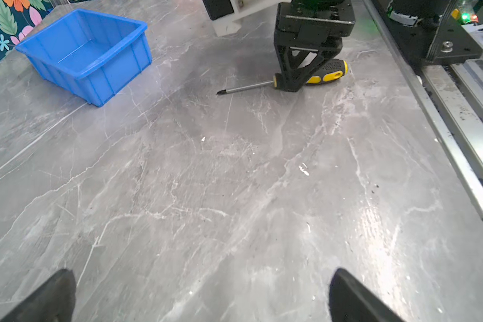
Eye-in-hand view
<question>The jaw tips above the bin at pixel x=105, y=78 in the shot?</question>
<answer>no</answer>
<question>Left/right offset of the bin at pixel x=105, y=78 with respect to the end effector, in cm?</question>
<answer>left: 14.2</answer>
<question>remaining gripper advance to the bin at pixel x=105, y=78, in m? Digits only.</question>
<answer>0.309</answer>
